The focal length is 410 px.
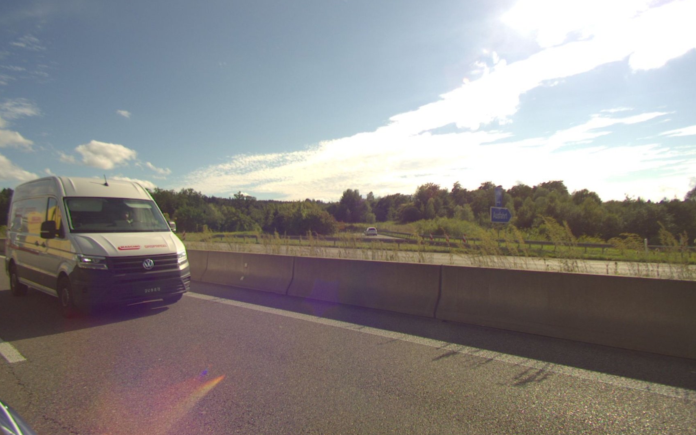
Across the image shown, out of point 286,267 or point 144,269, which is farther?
point 286,267

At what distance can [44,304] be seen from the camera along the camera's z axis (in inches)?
290

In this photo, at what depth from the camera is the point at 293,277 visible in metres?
8.82

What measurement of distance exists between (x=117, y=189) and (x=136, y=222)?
3.67 feet

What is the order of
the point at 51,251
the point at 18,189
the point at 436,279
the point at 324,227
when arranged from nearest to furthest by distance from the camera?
the point at 436,279, the point at 51,251, the point at 18,189, the point at 324,227

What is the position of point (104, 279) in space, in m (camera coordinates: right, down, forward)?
(-4.55, 1.12, 7.43)

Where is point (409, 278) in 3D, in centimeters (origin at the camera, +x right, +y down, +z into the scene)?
(104, 101, 700)

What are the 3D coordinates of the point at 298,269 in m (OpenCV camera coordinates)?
(-1.08, 1.10, 8.78)

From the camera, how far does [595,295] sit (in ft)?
17.3

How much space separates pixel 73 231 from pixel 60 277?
1.02 meters

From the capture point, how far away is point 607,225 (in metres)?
79.8

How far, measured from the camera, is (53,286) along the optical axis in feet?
23.5

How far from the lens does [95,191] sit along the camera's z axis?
9033 millimetres

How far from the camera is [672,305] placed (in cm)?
476

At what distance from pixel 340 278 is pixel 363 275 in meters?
0.62

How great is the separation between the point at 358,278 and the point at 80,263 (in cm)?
507

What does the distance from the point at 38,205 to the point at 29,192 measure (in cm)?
103

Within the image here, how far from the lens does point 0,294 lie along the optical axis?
9.39 metres

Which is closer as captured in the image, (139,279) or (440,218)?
(139,279)

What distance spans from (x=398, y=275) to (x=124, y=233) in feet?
18.7

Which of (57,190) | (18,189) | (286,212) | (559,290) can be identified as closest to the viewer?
(559,290)

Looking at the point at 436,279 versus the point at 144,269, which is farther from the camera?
the point at 144,269

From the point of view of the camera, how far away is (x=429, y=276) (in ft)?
22.2
